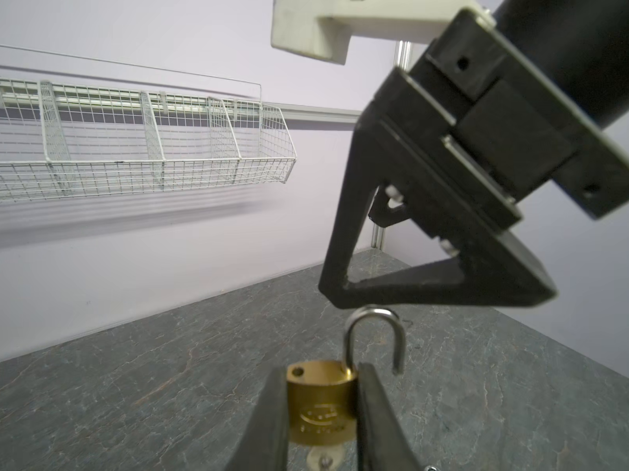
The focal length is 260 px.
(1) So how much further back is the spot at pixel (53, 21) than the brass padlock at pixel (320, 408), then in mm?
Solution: about 278 mm
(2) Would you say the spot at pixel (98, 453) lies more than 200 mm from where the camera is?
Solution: yes
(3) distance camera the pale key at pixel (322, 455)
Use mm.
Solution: about 89 mm
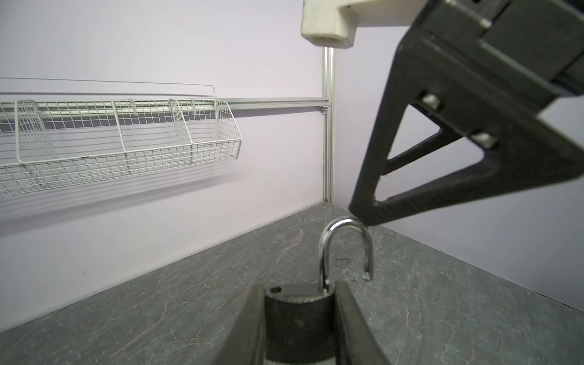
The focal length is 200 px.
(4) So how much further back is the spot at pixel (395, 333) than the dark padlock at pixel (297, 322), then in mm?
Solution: about 270 mm
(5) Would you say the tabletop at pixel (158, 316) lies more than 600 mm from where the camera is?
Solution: no
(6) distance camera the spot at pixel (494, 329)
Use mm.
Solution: about 356 mm
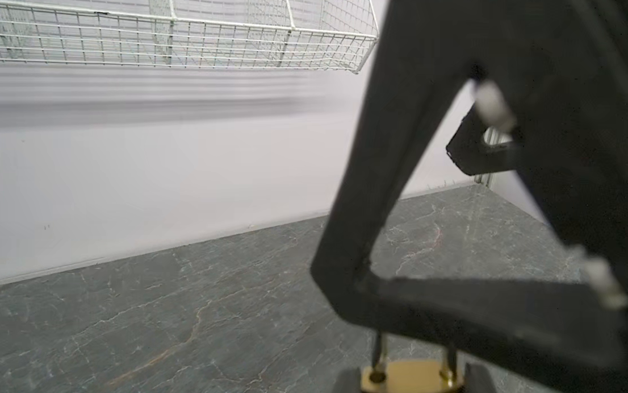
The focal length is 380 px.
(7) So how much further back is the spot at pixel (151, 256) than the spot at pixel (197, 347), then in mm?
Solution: about 131 mm
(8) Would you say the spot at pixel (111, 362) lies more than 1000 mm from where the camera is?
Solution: no
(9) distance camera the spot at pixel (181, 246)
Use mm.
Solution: about 611 mm
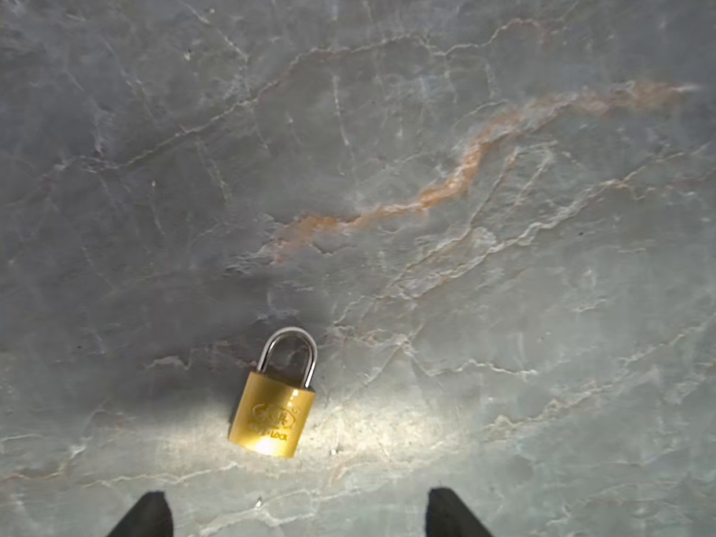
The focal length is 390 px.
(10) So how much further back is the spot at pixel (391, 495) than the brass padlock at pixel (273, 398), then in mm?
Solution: about 28 mm
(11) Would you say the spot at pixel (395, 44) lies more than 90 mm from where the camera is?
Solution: yes
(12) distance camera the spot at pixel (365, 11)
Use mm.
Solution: about 140 mm
